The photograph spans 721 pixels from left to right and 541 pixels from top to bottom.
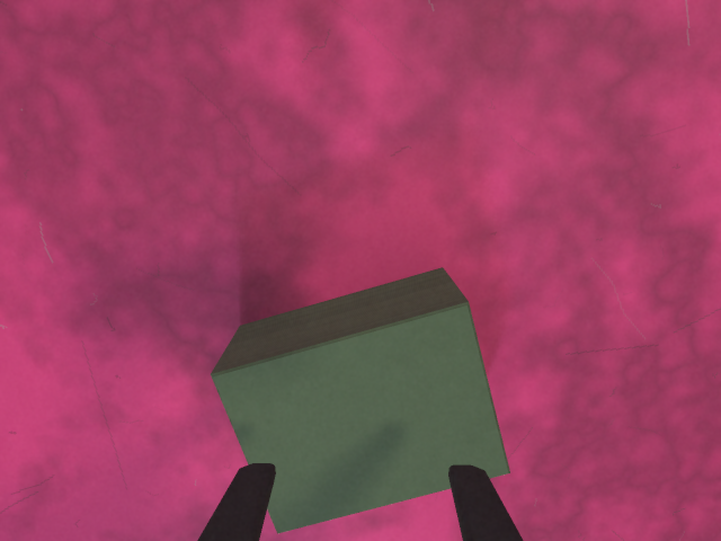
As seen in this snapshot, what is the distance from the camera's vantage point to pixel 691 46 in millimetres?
137

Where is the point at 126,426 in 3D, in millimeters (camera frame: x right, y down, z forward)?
(-83, 56, 166)

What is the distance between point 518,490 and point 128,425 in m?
0.146

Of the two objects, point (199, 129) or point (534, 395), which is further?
point (534, 395)

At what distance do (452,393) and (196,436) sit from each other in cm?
9.7

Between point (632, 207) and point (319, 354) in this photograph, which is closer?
point (319, 354)

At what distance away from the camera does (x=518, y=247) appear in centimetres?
15.1

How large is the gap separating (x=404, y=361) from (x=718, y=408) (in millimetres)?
130

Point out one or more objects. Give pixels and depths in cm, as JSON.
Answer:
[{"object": "block", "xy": [362, 399], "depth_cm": 12.5}]

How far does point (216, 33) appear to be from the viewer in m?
0.133

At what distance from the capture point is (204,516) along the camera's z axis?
6.95 inches

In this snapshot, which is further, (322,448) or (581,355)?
(581,355)

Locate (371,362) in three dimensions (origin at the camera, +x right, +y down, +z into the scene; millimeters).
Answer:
(3, 24, 122)

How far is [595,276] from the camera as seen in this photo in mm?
155

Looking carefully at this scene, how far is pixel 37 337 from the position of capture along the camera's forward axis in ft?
0.512

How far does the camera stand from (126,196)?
0.474 feet

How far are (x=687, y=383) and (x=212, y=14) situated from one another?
7.79 inches

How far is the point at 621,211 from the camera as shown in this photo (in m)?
0.149
